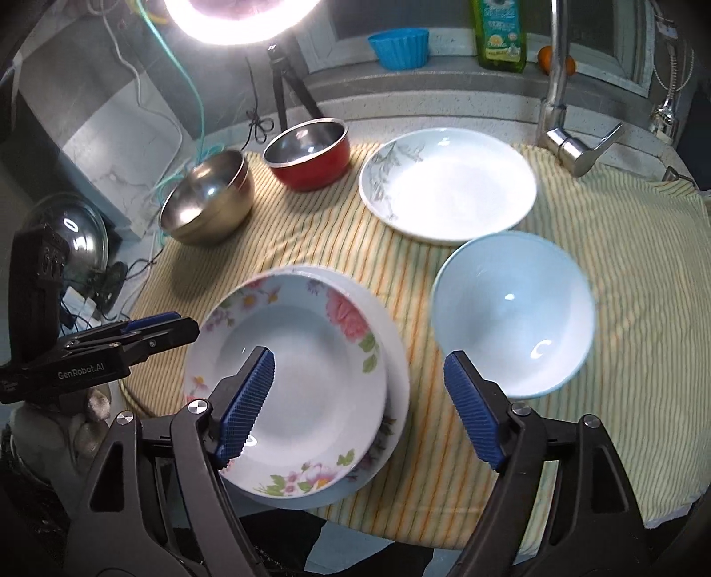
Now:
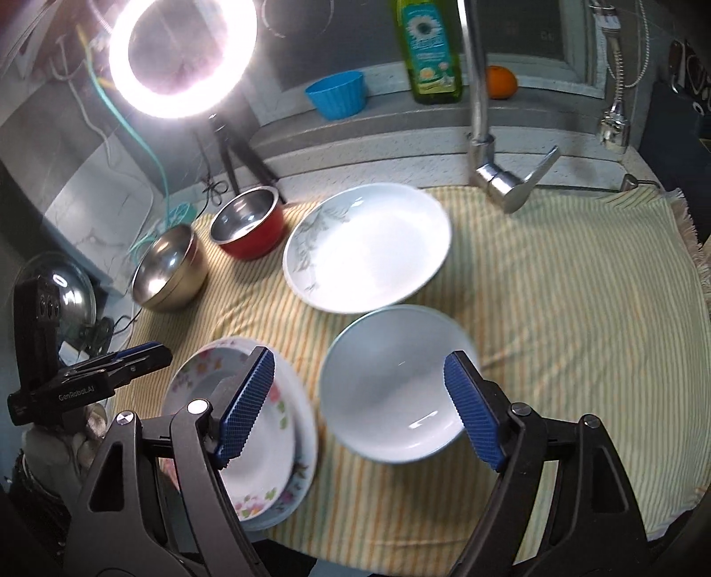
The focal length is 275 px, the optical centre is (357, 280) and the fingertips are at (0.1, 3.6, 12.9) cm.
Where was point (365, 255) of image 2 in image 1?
[445, 193]
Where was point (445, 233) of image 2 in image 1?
[530, 181]
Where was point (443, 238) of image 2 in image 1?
[530, 185]
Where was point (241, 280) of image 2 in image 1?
[296, 211]
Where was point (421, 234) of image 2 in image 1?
[505, 179]
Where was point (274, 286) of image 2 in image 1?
[340, 216]
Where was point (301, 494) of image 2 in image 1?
[385, 456]
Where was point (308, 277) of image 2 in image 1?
[384, 207]
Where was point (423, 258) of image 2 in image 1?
[510, 200]
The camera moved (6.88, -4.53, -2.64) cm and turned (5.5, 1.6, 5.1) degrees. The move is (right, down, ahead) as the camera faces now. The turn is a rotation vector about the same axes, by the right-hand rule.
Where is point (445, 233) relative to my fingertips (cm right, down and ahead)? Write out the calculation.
In image 1: (530, 181)
Lens distortion: too large to triangulate
Depth by eye ≈ 25.8 cm
Right of the camera ≈ 8.6 cm
Down from the camera ≈ -4.6 cm
Offset = (right, down, depth) - fingertips = (8.6, -4.6, 25.8) - (0.1, 3.6, 12.9) = (8.5, -8.2, 12.9) cm
Between the fingers? no
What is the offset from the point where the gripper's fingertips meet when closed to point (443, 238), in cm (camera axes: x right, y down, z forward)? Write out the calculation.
In image 1: (530, 185)
Lens distortion: too large to triangulate
Depth by eye ≈ 25.5 cm
Right of the camera ≈ 8.4 cm
Down from the camera ≈ -4.1 cm
Offset = (right, down, depth) - fingertips = (8.4, -4.1, 25.5) - (0.1, 3.6, 12.9) = (8.3, -7.7, 12.6) cm
Between the fingers? no
